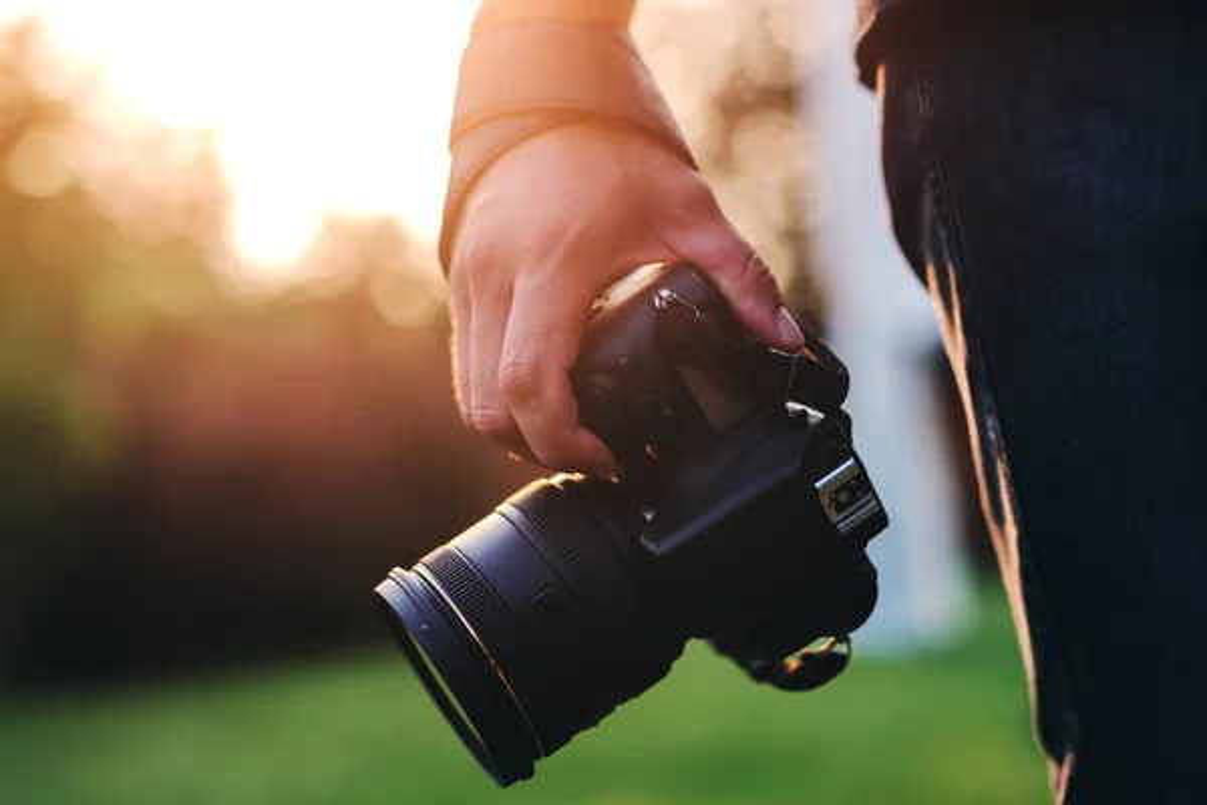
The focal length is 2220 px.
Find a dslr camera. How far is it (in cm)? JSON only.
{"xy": [654, 536], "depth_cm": 77.1}
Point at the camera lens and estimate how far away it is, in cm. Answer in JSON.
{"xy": [534, 620], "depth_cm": 78.1}
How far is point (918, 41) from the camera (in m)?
0.665
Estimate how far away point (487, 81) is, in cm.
75.3
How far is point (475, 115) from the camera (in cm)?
75.2
